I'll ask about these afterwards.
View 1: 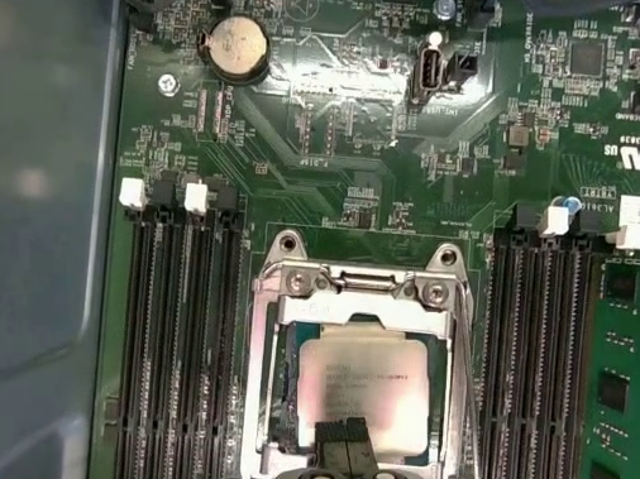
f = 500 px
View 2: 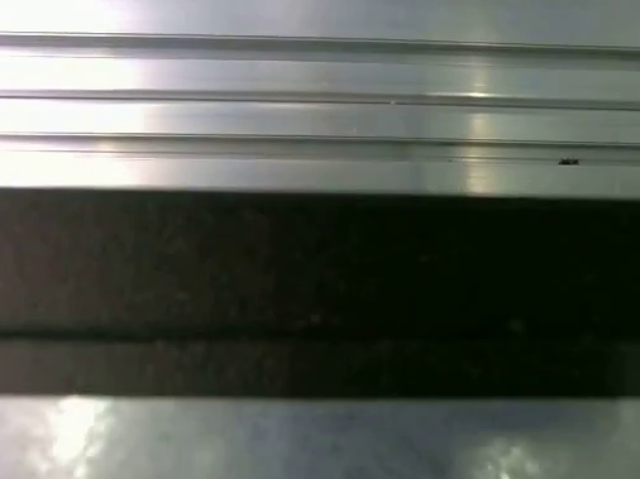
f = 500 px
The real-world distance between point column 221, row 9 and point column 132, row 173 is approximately 3 inches.
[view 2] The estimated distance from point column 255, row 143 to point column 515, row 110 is 4 inches.
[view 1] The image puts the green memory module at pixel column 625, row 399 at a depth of 6 inches.
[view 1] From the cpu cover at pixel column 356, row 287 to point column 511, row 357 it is 2 inches.
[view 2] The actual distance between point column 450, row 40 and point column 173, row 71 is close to 5 inches.
